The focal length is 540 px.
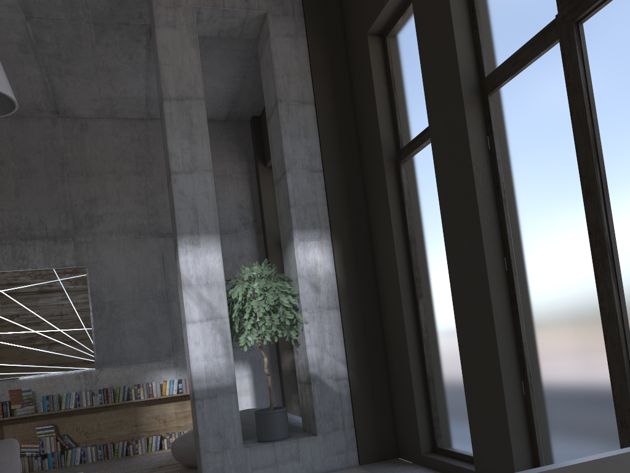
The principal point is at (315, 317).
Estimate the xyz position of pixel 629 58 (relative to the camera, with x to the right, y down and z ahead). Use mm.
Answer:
(1689, -1395, 2901)

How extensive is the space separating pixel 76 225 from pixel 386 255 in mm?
5069

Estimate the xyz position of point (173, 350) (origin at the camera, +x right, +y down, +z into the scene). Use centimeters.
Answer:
(-217, 50, 831)

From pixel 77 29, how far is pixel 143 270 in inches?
131

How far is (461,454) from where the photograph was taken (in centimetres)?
472

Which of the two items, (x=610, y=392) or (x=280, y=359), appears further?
(x=280, y=359)

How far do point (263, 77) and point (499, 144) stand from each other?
3.10 metres

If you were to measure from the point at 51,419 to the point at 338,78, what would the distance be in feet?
19.6

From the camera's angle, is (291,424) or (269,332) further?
(291,424)

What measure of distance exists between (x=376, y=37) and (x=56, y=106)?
16.3ft

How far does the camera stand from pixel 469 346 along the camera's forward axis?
13.8 ft

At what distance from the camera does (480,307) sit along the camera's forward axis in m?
4.02

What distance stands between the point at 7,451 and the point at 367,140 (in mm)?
4421

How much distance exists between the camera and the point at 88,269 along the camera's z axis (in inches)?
317

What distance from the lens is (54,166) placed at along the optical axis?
8.02 meters

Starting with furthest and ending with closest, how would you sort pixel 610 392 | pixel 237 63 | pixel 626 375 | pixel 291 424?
pixel 237 63 → pixel 291 424 → pixel 610 392 → pixel 626 375

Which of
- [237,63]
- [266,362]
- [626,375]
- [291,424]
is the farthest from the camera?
[237,63]

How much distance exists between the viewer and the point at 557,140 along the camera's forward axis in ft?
11.3

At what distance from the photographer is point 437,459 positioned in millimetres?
4869

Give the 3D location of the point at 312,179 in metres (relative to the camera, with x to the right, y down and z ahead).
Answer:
(-0.02, -1.43, 5.59)

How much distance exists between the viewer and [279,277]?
221 inches

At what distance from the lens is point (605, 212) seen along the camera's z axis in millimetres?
3094

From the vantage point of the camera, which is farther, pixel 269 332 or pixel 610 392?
pixel 269 332
